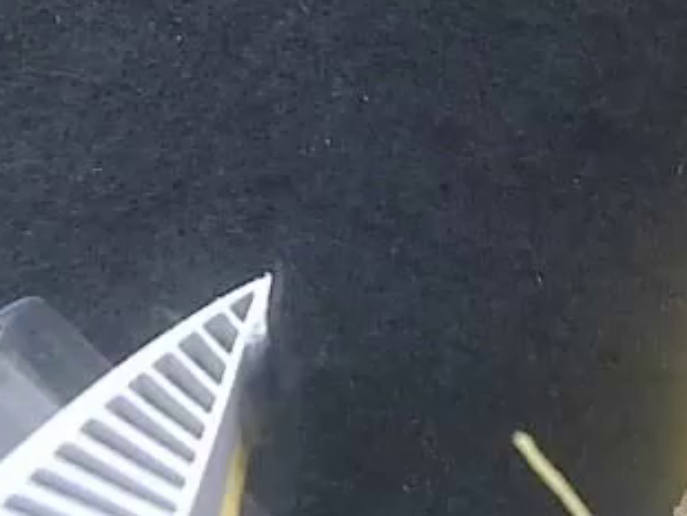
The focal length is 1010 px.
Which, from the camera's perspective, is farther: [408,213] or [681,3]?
[681,3]

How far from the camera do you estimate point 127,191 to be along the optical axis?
17.4 cm

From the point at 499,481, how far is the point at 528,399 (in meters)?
0.016

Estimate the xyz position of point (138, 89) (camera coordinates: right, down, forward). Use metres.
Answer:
(-0.037, -0.030, 0.180)

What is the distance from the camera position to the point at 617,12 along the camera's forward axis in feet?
0.721

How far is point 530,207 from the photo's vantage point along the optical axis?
0.649ft

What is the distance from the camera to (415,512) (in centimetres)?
17.3

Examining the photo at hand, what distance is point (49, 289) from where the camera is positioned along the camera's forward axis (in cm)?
16.6

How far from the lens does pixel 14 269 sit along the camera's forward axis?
16.5 cm

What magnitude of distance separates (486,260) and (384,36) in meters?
0.050

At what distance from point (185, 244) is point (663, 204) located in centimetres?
10.0

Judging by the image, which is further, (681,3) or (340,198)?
(681,3)

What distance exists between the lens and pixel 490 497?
178 millimetres

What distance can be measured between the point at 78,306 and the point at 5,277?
1.2 cm

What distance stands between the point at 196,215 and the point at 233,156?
0.045 feet

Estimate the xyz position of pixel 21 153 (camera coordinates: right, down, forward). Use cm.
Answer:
(-5.4, -1.8, 17.1)

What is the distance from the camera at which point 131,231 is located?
6.79 inches

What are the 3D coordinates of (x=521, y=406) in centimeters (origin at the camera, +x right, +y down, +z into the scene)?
(3.2, 2.7, 18.4)

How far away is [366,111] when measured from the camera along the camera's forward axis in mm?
193

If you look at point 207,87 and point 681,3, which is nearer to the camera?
point 207,87
